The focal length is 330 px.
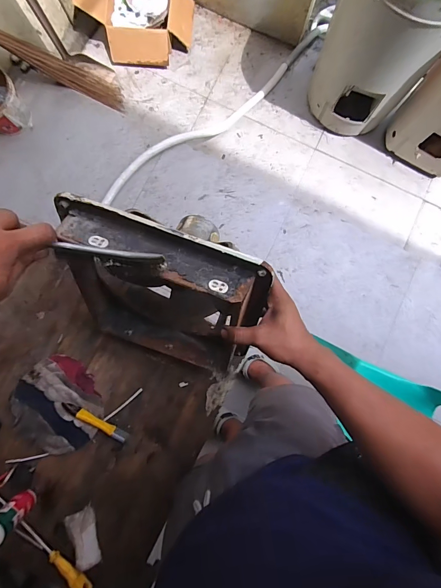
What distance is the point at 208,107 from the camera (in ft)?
5.441

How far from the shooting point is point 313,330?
1486mm

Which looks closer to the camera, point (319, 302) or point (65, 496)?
point (65, 496)

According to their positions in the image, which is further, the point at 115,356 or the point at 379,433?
the point at 115,356

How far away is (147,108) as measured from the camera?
1.649 metres

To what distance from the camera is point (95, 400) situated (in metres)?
0.713

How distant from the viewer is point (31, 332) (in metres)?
0.736

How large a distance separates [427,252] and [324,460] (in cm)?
155.3

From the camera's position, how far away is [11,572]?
1.273 m

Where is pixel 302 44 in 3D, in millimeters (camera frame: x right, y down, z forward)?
(445, -1339, 1665)

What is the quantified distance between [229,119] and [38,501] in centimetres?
163.8

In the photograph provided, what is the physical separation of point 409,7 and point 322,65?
54.1 cm

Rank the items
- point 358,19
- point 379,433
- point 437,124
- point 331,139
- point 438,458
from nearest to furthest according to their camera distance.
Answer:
1. point 438,458
2. point 379,433
3. point 358,19
4. point 437,124
5. point 331,139

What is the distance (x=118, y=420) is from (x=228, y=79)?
5.533 feet

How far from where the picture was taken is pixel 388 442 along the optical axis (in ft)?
1.250

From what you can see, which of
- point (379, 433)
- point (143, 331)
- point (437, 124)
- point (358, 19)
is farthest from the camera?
point (437, 124)

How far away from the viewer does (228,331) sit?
1.550 feet

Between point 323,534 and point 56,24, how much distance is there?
6.843ft

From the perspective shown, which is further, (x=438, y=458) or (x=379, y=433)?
(x=379, y=433)

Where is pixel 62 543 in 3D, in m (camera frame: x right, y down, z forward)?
(-0.304, 0.483, 0.708)

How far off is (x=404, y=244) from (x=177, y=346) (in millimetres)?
1505

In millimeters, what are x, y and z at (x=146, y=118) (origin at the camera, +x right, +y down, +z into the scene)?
(-367, -893, 1644)

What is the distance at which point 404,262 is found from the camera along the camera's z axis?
1409 millimetres
